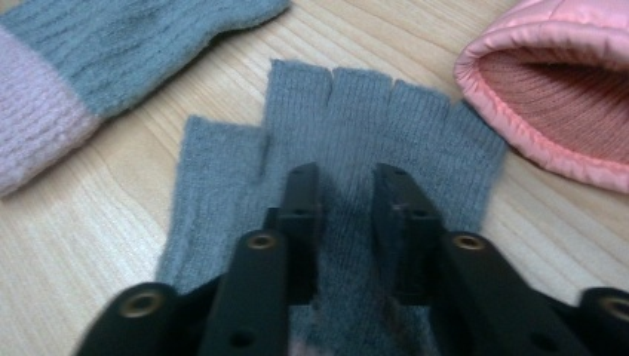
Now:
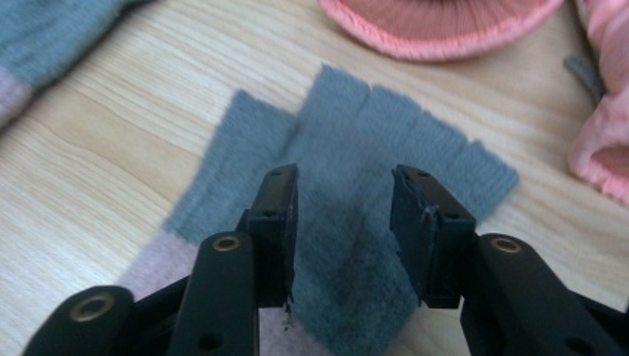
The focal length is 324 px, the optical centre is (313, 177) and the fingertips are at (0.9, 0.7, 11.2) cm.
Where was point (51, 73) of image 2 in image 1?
[122, 104]
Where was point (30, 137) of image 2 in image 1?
[86, 171]
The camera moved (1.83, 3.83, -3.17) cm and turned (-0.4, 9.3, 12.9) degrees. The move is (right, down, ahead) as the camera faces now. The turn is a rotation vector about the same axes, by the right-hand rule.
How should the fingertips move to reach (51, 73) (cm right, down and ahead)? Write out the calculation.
Same point in image 1: (122, 104)
Lens distortion: small
Corrected for the turn = (122, 104) rotated by (0.4, -9.3, -12.9) degrees = (29, 149)
Parallax in y = 149 − 73 = 76 px
Pixels from centre = 149 − 177 = -28 px
Depth = (focal length × move down − pixels from centre × move ahead) ÷ parallax = (324 × 3.83 − (-28) × (-3.17)) ÷ 76 = (1240.92 − 88.76) ÷ 76 = 1152.16 ÷ 76 = 15.2 cm
Right of the camera ≈ -12.5 cm
Down from the camera ≈ -4.9 cm
From the fingertips = (right, down, depth) − fingertips = (-12.5, -4.9, 15.2) − (0.9, 0.7, 11.2) = (-13.4, -5.6, 4.0) cm
Would the fingertips close on that exact spot? no
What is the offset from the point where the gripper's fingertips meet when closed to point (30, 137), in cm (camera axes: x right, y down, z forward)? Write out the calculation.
Same point in image 1: (86, 171)
Lens distortion: small
Corrected for the turn = (86, 171) rotated by (0.4, -9.3, -12.9) degrees = (2, 232)
Parallax in y = 232 − 137 = 95 px
Pixels from centre = 232 − 177 = 55 px
Depth = (focal length × move down − pixels from centre × move ahead) ÷ parallax = (324 × 3.83 − 55 × (-3.17)) ÷ 95 = (1240.92 − (-174.35)) ÷ 95 = 1415.27 ÷ 95 = 14.9 cm
Right of the camera ≈ -13.2 cm
Down from the camera ≈ -1.9 cm
From the fingertips = (right, down, depth) − fingertips = (-13.2, -1.9, 14.9) − (0.9, 0.7, 11.2) = (-14.1, -2.6, 3.7) cm
Would the fingertips close on that exact spot? no
